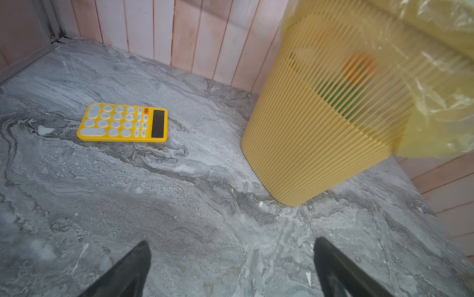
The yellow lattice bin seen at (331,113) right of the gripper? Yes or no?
yes

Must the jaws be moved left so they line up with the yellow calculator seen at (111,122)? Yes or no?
yes

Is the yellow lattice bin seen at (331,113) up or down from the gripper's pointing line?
Up.

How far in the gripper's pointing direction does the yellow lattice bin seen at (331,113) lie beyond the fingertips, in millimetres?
135 millimetres.

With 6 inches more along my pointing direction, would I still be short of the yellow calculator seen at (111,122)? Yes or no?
yes

